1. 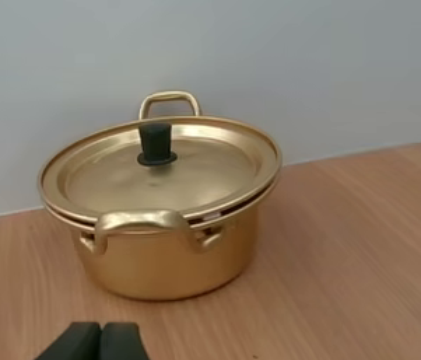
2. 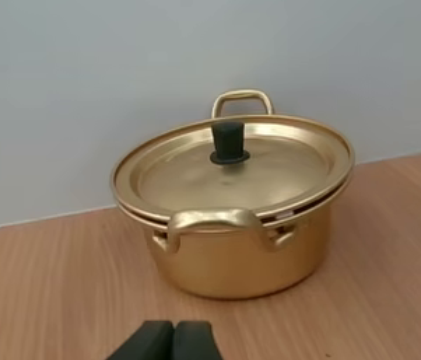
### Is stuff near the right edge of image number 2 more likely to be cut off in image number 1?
no

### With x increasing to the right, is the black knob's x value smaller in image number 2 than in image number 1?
no

